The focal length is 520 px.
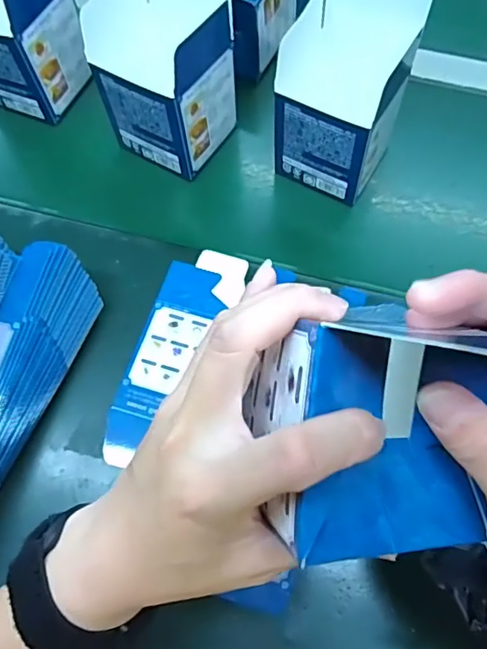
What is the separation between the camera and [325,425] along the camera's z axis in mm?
154

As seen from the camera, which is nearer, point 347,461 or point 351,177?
point 347,461

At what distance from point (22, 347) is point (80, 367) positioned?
0.193ft

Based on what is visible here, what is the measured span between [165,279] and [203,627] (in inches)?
9.85

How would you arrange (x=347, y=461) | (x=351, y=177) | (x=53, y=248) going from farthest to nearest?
(x=351, y=177), (x=53, y=248), (x=347, y=461)

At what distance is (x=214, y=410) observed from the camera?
17.4 cm

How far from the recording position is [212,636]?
0.325m

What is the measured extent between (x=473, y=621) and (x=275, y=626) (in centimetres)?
13.5

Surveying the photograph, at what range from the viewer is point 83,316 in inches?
15.90

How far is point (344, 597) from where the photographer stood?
1.114ft

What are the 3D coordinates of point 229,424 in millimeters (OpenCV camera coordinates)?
(-4, 34, 173)

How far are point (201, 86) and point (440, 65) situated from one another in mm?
258

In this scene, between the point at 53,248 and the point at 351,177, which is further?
the point at 351,177

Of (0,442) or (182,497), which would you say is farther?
(0,442)

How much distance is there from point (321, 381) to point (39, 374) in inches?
10.85

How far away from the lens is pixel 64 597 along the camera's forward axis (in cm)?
20.7

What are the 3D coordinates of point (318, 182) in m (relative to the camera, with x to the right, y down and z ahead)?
(0.067, -0.125, 0.457)

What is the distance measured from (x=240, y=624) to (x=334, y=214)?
54.2 centimetres

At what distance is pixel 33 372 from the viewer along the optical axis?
376 millimetres

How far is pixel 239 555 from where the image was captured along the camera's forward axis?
18.8cm

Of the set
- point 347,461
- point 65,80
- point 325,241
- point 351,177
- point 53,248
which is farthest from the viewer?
point 325,241

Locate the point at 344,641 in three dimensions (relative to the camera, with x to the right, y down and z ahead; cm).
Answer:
(6.7, 20.7, 32.9)

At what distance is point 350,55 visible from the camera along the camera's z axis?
0.403 meters
